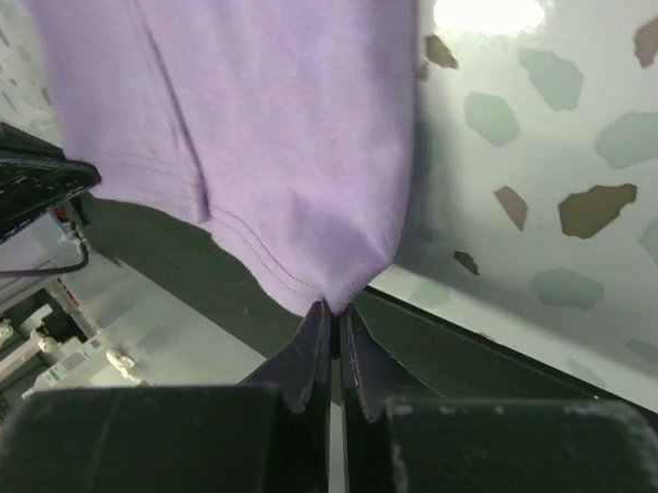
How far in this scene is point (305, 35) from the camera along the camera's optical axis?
0.123 metres

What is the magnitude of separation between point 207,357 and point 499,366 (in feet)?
1.048

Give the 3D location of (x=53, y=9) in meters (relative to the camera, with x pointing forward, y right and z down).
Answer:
(0.214, -0.133, -0.115)

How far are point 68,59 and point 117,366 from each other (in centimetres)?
76.8

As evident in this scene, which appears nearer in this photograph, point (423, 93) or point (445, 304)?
point (423, 93)

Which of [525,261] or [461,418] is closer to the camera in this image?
[461,418]

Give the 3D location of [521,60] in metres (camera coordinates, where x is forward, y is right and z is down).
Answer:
(0.095, 0.043, -0.041)

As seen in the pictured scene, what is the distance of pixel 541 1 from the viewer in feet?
0.283

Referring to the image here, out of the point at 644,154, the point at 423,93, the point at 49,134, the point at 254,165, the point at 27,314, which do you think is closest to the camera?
the point at 644,154

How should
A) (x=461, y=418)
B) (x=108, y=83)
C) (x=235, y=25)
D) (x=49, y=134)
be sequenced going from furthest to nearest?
(x=49, y=134) → (x=108, y=83) → (x=235, y=25) → (x=461, y=418)

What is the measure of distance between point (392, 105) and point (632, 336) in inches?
3.61

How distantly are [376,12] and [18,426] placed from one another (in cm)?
10.8

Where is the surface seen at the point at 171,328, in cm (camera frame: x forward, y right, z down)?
(44.7, -16.1, 8.4)

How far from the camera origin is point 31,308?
1.646 m

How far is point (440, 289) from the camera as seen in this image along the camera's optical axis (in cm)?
15.7

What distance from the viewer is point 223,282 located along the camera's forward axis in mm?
284

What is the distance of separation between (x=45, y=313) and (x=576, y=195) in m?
1.855

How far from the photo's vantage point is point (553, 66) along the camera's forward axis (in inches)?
3.61

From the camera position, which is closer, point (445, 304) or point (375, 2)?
point (375, 2)

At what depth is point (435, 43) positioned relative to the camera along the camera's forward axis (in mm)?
106

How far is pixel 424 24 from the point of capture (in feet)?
0.345

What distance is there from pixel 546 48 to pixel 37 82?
34.1 centimetres

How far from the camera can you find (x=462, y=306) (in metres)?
0.154
